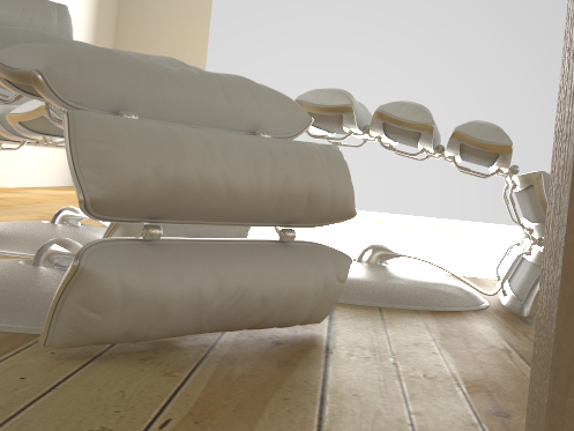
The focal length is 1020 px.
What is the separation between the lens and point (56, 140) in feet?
8.09

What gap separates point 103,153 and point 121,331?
0.22 meters

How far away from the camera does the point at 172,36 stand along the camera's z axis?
8.03m

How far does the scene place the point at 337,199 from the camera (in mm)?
1571

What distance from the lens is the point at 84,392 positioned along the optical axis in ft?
3.59

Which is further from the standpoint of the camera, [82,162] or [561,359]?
[82,162]

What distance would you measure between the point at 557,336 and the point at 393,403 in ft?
2.71

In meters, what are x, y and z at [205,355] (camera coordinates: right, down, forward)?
(-0.11, 0.18, 1.36)

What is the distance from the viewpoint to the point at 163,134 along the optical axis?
1294 mm

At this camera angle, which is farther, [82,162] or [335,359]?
[335,359]

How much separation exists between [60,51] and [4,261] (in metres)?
0.47

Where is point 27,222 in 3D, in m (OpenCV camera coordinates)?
(-0.64, 0.02, 2.57)

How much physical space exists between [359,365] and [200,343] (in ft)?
0.74

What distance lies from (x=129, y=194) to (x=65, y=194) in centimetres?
465

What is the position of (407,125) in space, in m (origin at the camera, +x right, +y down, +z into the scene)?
(0.24, -0.18, 2.02)

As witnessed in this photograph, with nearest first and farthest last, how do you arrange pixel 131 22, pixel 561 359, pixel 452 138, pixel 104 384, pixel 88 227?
pixel 561 359
pixel 104 384
pixel 452 138
pixel 88 227
pixel 131 22

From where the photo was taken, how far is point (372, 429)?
41.2 inches

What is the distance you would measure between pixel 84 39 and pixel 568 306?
7.12 meters

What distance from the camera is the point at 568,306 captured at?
1.20 feet

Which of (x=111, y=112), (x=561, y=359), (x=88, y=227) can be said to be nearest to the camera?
(x=561, y=359)

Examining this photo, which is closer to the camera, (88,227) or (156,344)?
(156,344)

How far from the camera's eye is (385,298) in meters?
2.07

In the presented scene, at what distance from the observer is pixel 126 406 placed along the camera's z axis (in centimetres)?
105
